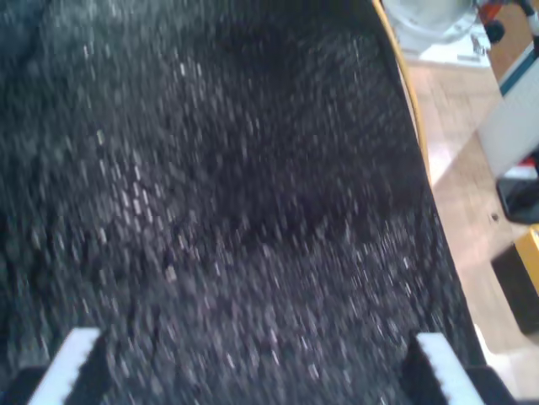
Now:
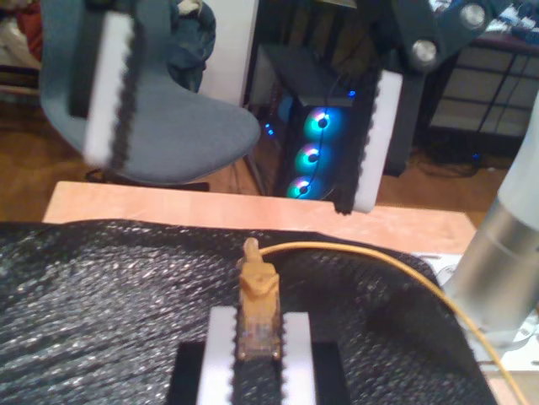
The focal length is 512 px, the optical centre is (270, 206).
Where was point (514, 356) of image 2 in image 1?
[440, 50]
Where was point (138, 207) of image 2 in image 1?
out of view
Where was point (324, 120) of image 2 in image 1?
out of view
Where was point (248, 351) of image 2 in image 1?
moved
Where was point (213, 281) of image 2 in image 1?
out of view
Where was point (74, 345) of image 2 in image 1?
out of view
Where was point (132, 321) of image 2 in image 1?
out of view
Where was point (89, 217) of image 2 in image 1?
out of view
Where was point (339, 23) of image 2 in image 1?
out of view
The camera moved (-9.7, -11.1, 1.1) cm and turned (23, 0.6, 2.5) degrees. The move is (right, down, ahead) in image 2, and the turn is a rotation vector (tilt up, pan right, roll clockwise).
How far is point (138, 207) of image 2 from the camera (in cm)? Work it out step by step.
Same point in image 1: out of view, so can't triangulate
Estimated depth ≈ 71.1 cm
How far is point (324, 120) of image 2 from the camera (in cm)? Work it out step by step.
Same point in image 1: out of view, so can't triangulate
Estimated depth ≈ 169.4 cm
